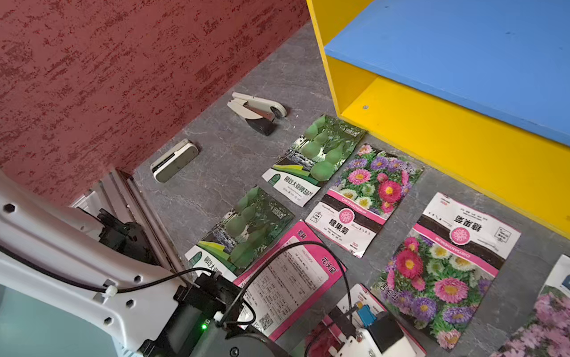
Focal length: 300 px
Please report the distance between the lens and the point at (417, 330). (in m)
The point at (417, 330) sits about 0.341 m away.

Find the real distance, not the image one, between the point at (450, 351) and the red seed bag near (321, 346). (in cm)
Approximately 15.2 cm.

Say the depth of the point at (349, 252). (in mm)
About 427 mm.

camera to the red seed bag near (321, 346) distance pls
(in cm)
It's roughly 36.7 cm from the lens.

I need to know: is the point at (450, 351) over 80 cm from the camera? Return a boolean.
false

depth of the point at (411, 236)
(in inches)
About 16.0 in.

